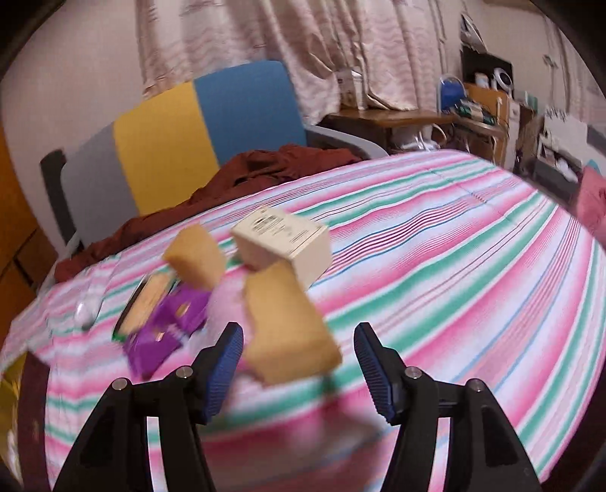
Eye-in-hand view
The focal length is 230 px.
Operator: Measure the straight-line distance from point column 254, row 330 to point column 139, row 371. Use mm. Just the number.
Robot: 124
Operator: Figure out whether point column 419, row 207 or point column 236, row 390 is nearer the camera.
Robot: point column 236, row 390
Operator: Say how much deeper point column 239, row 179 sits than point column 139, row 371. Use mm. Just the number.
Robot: 361
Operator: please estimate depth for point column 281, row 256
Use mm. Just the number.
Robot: 197
